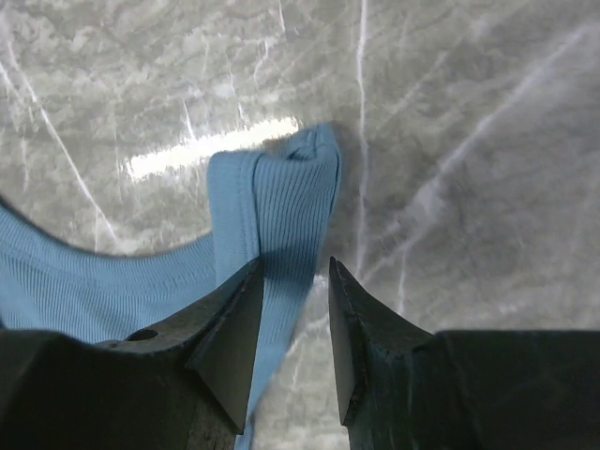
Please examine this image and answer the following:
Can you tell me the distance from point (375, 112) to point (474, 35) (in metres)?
0.044

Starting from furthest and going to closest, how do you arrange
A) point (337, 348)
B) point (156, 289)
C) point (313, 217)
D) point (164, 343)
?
point (156, 289)
point (313, 217)
point (337, 348)
point (164, 343)

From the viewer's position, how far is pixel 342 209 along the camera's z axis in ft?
0.525

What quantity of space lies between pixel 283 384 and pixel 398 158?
0.128 metres

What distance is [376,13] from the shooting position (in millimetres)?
137

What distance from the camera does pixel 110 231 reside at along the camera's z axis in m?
0.182

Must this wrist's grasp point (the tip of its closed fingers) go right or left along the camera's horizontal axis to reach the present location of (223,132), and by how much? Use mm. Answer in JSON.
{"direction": "left", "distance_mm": 31}

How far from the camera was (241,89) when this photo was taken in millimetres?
152

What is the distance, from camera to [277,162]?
0.144m

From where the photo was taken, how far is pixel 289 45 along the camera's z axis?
145mm

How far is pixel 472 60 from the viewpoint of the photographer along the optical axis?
0.446 ft

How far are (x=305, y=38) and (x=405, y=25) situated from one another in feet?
0.125

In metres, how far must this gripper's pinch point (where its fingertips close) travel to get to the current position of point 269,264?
0.016

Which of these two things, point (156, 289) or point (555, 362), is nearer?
point (555, 362)

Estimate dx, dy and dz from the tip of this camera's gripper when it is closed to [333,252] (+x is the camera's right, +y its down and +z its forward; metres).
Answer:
(0.017, -0.005, 0.017)

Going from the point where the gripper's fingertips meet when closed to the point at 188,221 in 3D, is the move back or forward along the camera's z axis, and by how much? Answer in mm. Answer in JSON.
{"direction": "forward", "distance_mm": 24}

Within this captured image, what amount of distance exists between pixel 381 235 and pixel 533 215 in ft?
0.202

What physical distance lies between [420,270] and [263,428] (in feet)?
0.412

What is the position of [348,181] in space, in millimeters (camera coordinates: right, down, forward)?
(17, -18, 156)

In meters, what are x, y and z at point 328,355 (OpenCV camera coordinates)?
(0.010, 0.066, 0.182)

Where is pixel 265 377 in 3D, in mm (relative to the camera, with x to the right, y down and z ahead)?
(-21, 79, 188)

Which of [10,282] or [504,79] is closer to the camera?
[504,79]

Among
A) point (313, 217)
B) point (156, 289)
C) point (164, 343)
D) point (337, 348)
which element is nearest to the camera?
point (164, 343)

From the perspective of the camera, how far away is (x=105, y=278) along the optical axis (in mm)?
190

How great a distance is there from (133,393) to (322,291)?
0.127m

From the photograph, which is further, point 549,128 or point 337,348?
point 549,128

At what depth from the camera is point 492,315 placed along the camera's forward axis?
0.534 ft
